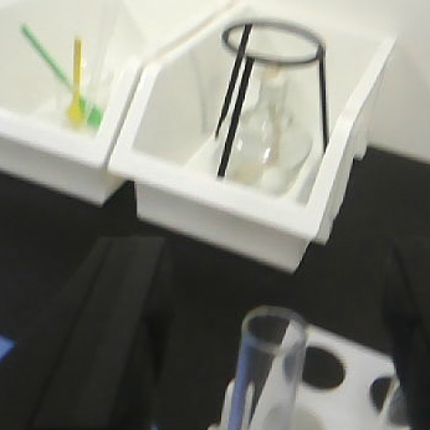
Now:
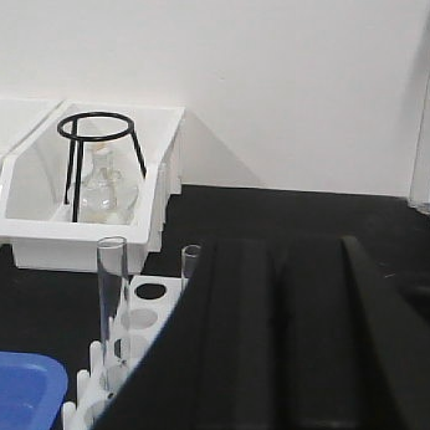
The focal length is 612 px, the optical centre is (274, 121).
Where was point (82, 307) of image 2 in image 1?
[209, 303]
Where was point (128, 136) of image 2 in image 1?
[314, 66]
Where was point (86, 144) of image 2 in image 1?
[255, 67]
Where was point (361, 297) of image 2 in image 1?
on the gripper
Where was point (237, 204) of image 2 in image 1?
out of view
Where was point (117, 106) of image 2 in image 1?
[305, 20]
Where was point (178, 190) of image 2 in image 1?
[362, 153]
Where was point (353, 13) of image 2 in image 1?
out of view
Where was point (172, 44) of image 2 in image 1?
out of view
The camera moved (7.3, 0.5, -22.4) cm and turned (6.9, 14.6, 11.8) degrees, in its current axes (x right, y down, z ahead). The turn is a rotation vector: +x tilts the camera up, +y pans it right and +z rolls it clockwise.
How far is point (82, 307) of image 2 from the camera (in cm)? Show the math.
Same point in image 1: (209, 303)
Lens distortion: small
Without the rotation = (209, 303) rotated by (-6.9, -14.6, -11.8) degrees = (89, 427)
Parallax in y = 427 - 307 = 120 px
Pixels from centre = 427 - 121 = 306 px
Depth = (focal length · move down - pixels from centre · move ahead) / parallax = (612 · 0.5 - 306 · (-22.4)) / 120 = (306 - (-6854.4)) / 120 = 7160.4 / 120 = 59.7 cm
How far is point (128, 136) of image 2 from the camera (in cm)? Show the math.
Same point in image 1: (314, 66)
Lens distortion: small
Without the rotation = (314, 66) rotated by (-6.9, -14.6, -11.8) degrees = (153, 149)
Parallax in x = 153 - 128 = 25 px
Pixels from centre = 153 - 274 = -121 px
Depth = (focal length · move right - pixels from centre · move ahead) / parallax = (612 · 7.3 - (-121) · (-22.4)) / 25 = (4467.6 - 2710.4) / 25 = 1757.2 / 25 = 70.3 cm
